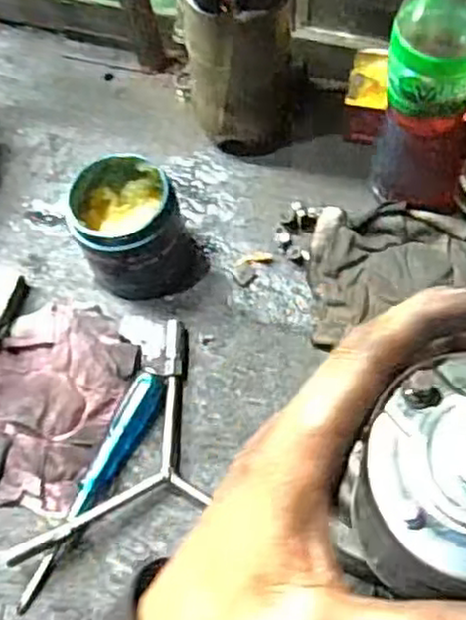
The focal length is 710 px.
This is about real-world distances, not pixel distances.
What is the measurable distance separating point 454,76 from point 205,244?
283mm

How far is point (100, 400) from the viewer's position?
2.013 feet

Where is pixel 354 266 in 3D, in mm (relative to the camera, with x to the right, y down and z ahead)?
(112, -40, 646)

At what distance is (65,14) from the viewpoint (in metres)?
0.838

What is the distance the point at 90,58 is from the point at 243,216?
290 millimetres

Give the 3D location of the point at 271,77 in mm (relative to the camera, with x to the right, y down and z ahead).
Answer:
(36, -214, 641)

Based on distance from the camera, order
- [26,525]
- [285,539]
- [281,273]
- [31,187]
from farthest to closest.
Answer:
[31,187] → [281,273] → [26,525] → [285,539]

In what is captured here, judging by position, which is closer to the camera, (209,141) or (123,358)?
(123,358)

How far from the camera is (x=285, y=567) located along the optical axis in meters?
0.223

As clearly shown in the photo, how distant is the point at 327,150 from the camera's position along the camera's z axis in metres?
0.720

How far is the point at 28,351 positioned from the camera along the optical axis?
2.130ft

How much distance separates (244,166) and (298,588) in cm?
55.6

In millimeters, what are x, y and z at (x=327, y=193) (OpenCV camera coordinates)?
(96, -118, 706)

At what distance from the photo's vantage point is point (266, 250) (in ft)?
2.216

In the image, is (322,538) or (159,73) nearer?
(322,538)

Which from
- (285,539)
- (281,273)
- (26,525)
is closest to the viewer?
(285,539)

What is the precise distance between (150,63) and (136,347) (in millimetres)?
342

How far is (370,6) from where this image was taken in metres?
0.730

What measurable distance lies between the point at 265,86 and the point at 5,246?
0.970 feet

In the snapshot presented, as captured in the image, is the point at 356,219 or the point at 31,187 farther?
the point at 31,187

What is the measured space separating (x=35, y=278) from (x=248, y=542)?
506 mm

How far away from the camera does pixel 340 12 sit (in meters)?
0.743

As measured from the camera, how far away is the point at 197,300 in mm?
665
